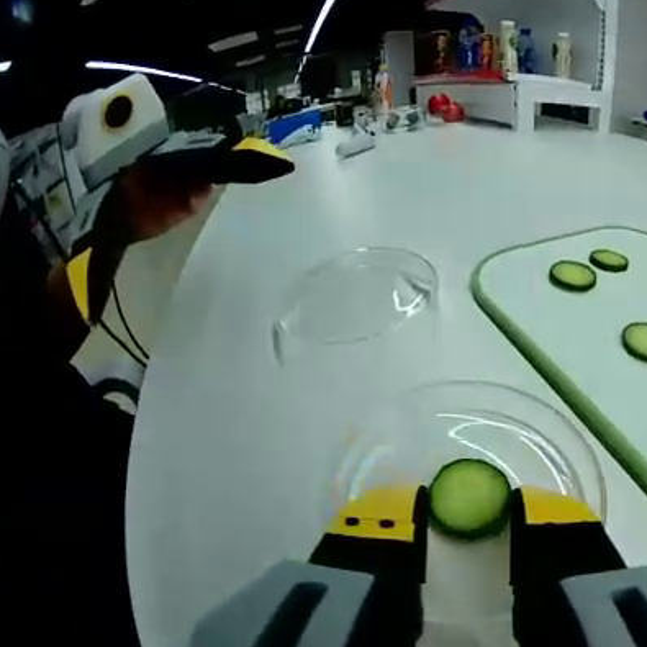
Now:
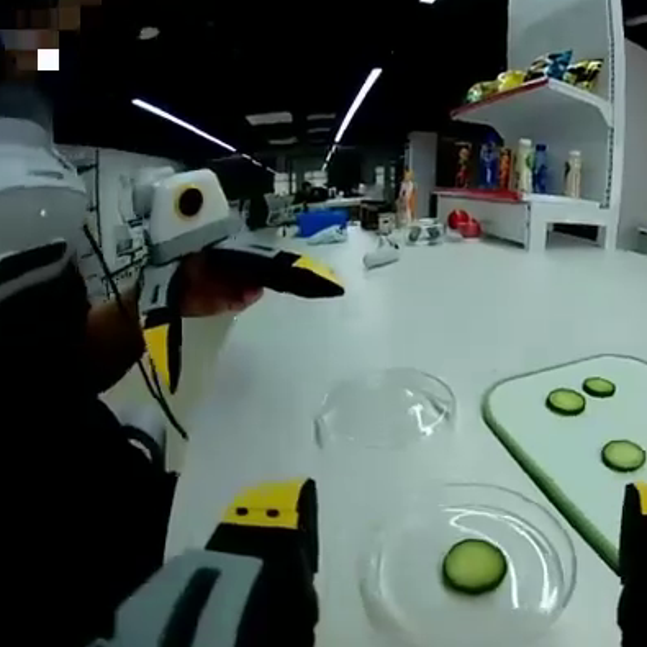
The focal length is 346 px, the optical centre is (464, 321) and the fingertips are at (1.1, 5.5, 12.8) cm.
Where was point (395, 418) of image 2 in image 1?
[367, 303]
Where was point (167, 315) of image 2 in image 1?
[106, 243]
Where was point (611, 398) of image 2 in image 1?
[625, 274]
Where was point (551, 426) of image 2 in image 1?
[556, 305]
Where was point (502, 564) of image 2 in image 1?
[506, 493]
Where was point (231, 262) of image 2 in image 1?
[170, 166]
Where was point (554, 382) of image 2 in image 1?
[556, 254]
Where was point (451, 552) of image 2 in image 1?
[439, 478]
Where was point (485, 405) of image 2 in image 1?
[475, 280]
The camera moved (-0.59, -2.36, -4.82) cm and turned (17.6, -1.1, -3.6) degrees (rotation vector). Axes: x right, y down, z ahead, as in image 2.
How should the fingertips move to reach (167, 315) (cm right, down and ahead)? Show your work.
Match in image 1: (106, 243)
Lens distortion: too large to triangulate
Depth by eye ≈ 16.7 cm
Right of the camera ≈ -19.8 cm
Down from the camera ≈ -0.4 cm
From the fingertips = (right, down, depth) - fingertips = (-19.8, -0.4, 16.7) - (1.1, 5.5, 12.8) = (-20.9, -5.9, 3.9) cm
If I closed now, would that point be between the fingertips? no
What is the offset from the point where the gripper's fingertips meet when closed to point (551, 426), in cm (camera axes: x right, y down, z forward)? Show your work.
Match in image 1: (556, 305)
Lens distortion: too large to triangulate
Depth by eye ≈ 25.1 cm
Right of the camera ≈ 6.7 cm
Down from the camera ≈ 8.1 cm
From the fingertips = (right, down, depth) - fingertips = (6.7, 8.1, 25.1) - (1.1, 5.5, 12.8) = (5.6, 2.6, 12.3) cm
If I closed now, would that point be between the fingertips? no
